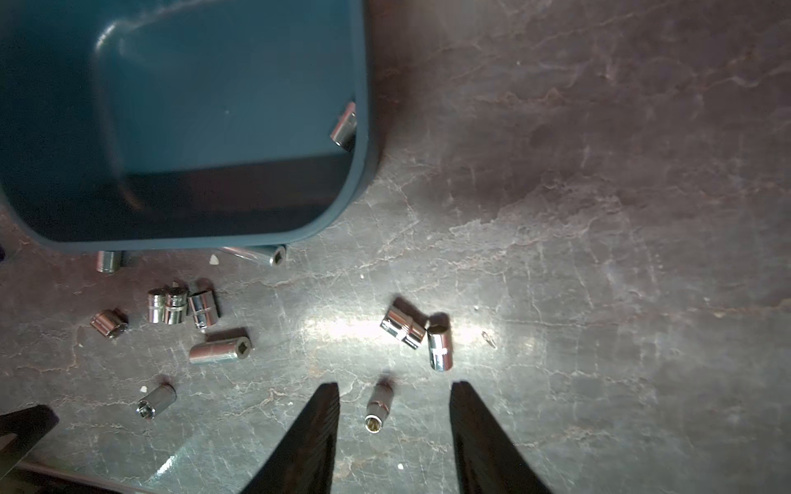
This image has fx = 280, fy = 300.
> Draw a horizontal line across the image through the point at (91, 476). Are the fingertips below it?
no
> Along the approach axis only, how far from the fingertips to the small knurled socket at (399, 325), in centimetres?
8.2cm
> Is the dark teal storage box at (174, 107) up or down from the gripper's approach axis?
up
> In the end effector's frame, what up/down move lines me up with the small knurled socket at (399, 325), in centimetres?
down 4.2cm
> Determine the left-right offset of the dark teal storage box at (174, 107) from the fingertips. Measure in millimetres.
left 164mm
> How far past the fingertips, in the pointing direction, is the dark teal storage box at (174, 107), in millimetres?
165mm
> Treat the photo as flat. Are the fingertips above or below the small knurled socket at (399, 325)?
below
